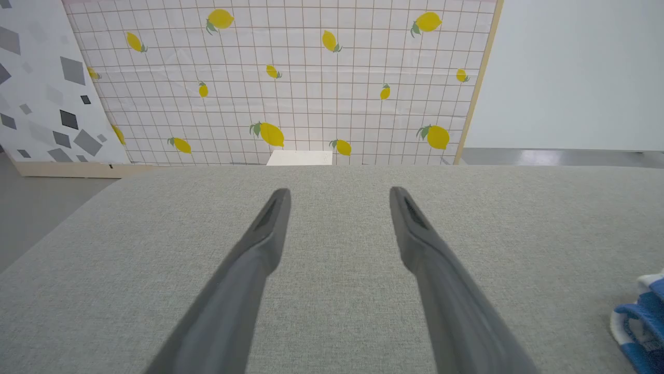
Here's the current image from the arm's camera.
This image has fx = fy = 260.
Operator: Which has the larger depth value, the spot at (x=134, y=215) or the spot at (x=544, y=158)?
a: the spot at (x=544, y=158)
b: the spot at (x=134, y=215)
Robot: a: the spot at (x=544, y=158)
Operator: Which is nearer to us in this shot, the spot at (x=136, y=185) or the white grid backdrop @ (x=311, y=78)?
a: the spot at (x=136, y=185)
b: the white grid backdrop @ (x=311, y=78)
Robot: a: the spot at (x=136, y=185)
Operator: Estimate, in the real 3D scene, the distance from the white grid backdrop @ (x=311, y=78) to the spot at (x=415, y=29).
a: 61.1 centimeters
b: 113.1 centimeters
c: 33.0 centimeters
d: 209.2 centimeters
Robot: c: 33.0 centimeters
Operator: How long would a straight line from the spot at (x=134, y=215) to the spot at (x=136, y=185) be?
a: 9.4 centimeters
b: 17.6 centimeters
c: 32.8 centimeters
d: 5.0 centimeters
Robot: a: 9.4 centimeters
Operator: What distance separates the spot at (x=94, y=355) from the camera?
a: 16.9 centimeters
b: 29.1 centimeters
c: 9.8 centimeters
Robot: a: 16.9 centimeters
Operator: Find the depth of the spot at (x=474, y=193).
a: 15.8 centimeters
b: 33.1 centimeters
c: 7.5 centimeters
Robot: b: 33.1 centimeters
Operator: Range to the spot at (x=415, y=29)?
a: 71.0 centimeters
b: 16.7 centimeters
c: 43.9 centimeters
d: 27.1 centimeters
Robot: a: 71.0 centimeters
